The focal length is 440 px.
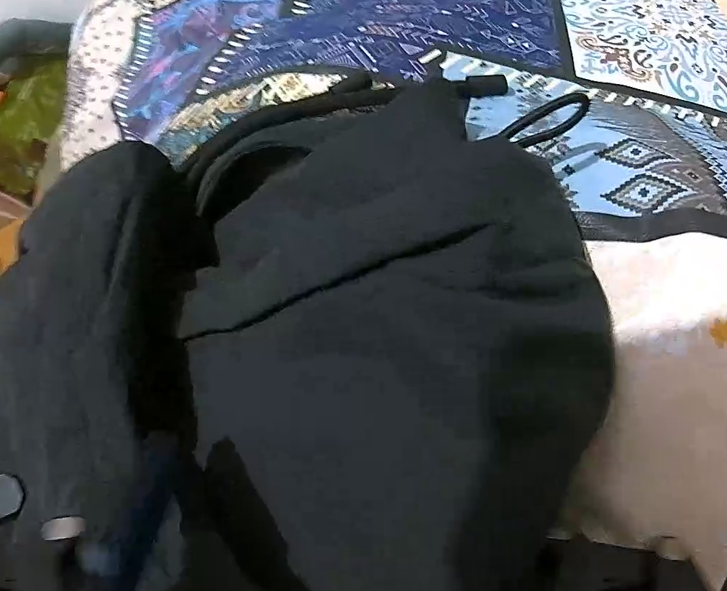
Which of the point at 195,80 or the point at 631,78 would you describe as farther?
the point at 195,80

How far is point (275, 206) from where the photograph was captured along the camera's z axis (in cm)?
13.9

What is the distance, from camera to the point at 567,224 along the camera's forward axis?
3.64 inches

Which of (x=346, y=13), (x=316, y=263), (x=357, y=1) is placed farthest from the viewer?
(x=357, y=1)

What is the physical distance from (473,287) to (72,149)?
51.2cm

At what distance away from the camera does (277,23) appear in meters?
0.244

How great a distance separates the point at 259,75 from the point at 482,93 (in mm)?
111

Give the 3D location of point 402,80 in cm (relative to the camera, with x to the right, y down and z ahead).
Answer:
(2.0, -9.8, 18.5)

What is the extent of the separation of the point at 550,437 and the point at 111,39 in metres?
0.543

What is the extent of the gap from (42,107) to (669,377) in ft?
5.524

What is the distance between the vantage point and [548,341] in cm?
8.5

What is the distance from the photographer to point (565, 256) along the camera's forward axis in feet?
0.295

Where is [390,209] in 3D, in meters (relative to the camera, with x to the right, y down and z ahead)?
(0.007, -0.021, 0.108)

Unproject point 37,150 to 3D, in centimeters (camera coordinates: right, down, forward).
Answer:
(-89.0, -43.4, 94.8)

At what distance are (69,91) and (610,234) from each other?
56.3 centimetres

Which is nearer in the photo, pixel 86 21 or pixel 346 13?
pixel 346 13

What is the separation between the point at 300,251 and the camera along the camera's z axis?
0.387ft

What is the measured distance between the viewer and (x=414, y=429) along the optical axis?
3.41 inches

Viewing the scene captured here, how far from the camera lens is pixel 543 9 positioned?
223mm

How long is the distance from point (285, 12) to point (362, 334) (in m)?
0.332

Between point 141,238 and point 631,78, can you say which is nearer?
point 141,238

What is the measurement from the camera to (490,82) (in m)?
0.185

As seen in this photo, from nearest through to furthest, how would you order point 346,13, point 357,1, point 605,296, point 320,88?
point 605,296
point 320,88
point 346,13
point 357,1
